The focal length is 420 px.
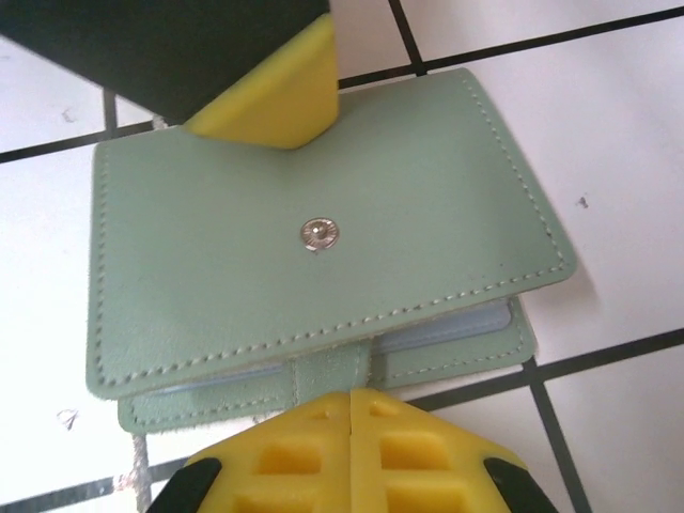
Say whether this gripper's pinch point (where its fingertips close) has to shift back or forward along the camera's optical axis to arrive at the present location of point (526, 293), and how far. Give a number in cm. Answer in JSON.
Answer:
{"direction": "forward", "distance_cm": 2.0}

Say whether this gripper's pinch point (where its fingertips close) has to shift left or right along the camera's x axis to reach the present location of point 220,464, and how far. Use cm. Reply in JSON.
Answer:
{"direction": "left", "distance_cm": 2.0}

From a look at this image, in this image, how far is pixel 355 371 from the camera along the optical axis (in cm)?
9.2

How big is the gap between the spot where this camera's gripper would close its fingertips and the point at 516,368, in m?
0.04

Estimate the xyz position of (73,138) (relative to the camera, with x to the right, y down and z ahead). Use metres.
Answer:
(-0.084, -0.039, 0.131)

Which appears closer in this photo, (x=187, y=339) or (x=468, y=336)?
(x=187, y=339)

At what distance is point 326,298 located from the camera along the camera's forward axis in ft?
0.29

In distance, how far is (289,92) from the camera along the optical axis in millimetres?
84

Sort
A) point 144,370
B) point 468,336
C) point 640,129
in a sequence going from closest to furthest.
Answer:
point 144,370 < point 468,336 < point 640,129

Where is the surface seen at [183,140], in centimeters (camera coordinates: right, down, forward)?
(-4.1, -3.1, 10.9)

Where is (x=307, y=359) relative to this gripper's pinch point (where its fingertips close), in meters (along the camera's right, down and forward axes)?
(-0.010, -0.013, 0.001)

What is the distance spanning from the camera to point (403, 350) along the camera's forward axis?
10.6 cm

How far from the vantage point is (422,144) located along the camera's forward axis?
0.10m

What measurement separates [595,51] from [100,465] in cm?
18.8

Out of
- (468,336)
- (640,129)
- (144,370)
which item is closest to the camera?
(144,370)

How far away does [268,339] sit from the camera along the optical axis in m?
0.08

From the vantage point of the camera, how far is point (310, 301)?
87mm

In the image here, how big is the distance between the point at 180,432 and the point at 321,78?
8.9cm

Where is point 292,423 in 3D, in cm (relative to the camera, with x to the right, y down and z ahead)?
(-0.9, 2.9, 7.6)

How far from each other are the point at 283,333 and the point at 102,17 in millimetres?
61

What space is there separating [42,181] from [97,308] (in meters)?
0.07

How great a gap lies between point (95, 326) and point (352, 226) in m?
0.06

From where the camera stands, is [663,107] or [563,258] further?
[663,107]

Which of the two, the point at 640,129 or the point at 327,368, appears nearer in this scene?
the point at 327,368

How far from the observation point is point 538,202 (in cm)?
9.5

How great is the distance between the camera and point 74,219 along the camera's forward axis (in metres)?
0.12

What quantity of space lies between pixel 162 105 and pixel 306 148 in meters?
0.04
